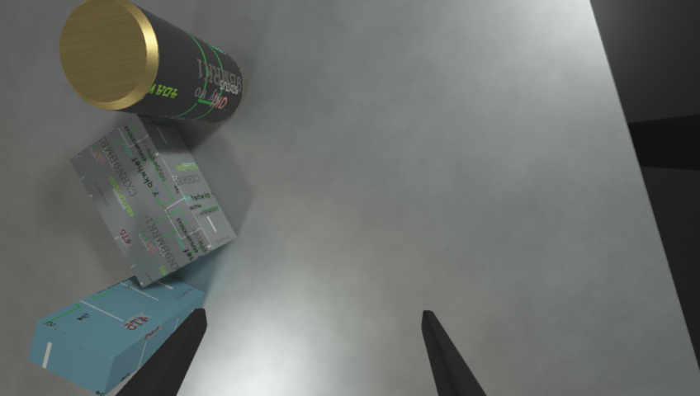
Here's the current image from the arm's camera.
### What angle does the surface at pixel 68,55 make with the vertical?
Roughly 90°

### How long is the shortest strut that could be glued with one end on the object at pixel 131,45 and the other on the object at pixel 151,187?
Roughly 1.8 cm

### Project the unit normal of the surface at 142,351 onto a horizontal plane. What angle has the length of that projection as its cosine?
Roughly 0°

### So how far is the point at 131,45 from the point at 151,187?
Roughly 13.2 cm

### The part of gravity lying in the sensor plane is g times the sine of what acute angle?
Roughly 12°

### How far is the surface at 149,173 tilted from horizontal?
Roughly 0°

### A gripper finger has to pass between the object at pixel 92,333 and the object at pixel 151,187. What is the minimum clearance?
Roughly 0.6 cm

